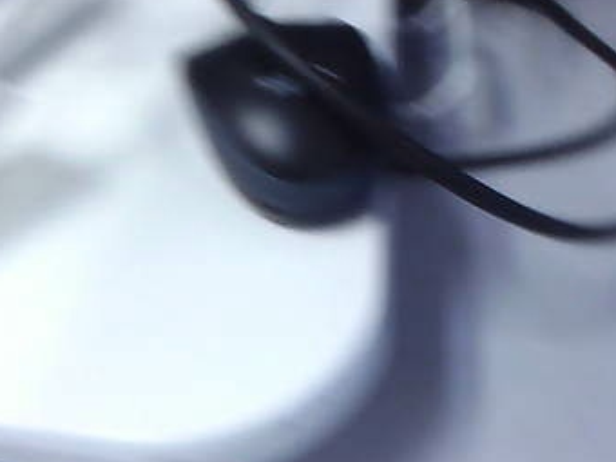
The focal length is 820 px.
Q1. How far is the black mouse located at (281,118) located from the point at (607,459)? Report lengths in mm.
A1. 134

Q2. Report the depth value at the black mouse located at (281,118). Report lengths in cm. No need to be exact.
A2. 23

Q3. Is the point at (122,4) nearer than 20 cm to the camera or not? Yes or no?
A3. No.

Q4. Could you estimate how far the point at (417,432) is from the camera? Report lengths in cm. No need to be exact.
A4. 25

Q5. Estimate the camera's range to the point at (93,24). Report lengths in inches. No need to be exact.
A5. 14

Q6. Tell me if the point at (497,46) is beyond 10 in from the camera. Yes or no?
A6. Yes.

